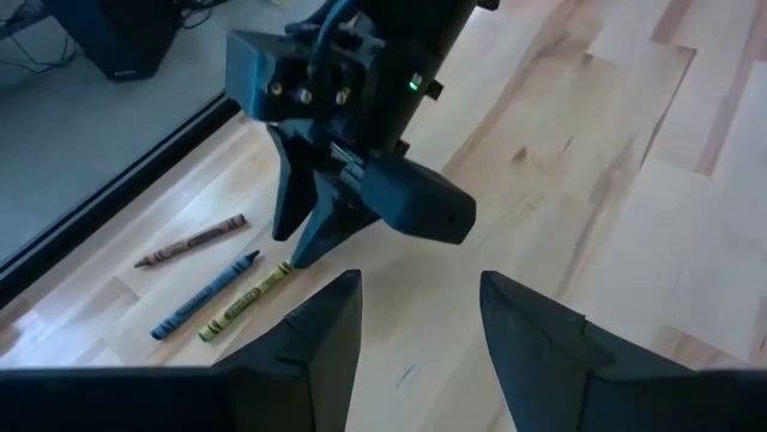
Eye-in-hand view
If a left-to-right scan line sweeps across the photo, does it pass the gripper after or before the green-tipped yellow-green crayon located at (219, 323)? after
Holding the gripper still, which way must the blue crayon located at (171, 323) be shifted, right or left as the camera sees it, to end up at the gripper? right
